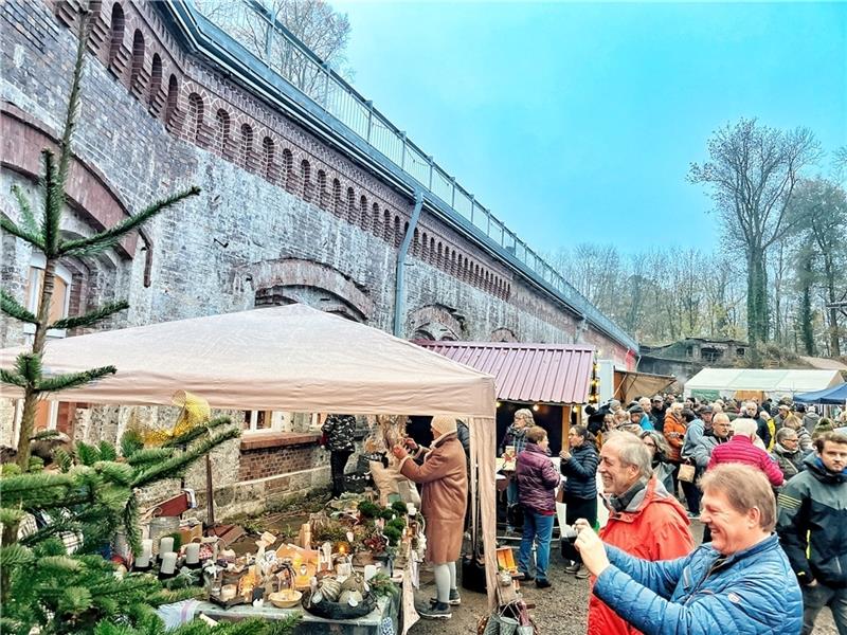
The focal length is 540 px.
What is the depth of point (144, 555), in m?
3.72
